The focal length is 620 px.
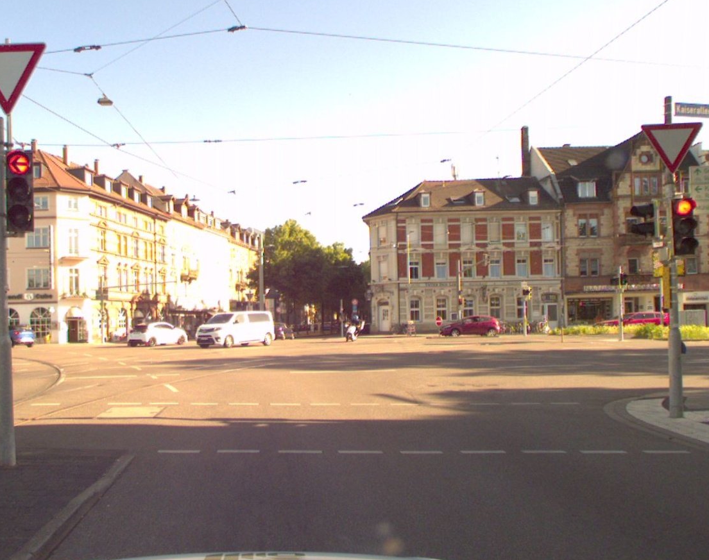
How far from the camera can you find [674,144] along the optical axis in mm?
10099

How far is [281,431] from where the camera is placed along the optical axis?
8013 millimetres

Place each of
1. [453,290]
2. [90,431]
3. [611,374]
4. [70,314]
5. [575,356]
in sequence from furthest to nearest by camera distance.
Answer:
[453,290] > [70,314] > [575,356] > [611,374] > [90,431]

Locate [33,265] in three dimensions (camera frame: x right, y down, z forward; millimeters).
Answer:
(-30034, -1459, 53782)

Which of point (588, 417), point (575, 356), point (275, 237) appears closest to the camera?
point (588, 417)

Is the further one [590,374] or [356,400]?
[590,374]

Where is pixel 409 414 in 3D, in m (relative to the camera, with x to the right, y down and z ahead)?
(0.76, 2.05, 9.75)

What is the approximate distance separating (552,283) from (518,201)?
807 centimetres

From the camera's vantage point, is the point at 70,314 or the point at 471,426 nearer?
the point at 471,426

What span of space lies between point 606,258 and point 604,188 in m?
6.45

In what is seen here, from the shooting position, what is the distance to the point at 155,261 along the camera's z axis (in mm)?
71041

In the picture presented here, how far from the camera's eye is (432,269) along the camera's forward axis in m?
59.7

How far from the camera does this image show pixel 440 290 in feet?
196

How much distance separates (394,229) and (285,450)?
5302 centimetres

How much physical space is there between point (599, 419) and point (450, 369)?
808 centimetres

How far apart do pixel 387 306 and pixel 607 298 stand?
20.0 metres

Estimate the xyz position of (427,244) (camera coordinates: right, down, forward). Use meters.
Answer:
(6.19, -3.11, 59.83)

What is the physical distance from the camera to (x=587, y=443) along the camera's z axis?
7.88 meters

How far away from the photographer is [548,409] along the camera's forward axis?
34.8ft

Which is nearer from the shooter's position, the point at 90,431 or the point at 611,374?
the point at 90,431

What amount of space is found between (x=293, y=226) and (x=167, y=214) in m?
16.2

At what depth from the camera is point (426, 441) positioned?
25.7 feet

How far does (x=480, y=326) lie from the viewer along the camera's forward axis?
43.7 meters
